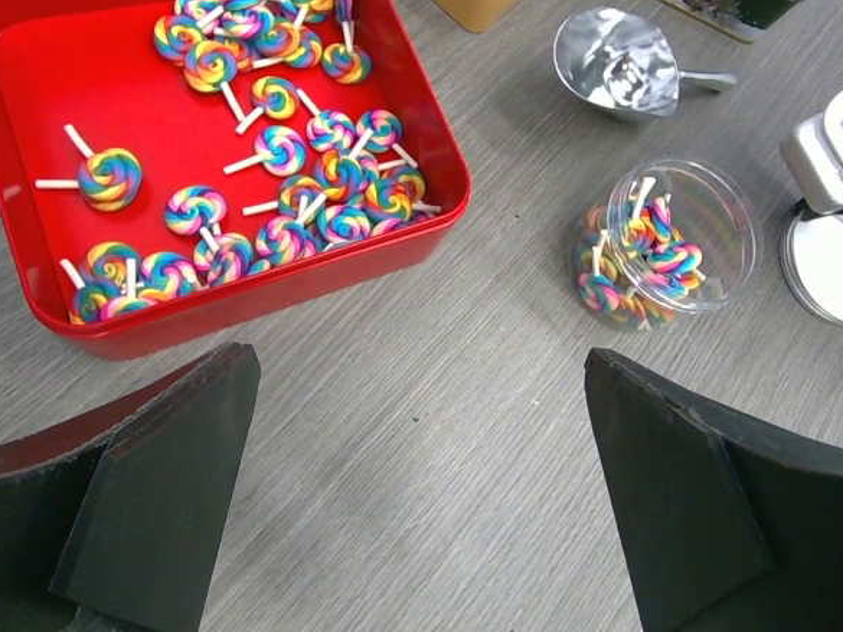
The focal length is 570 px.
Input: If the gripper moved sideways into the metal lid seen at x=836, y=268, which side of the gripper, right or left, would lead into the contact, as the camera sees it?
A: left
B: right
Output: B
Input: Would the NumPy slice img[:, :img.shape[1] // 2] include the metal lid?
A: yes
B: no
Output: B
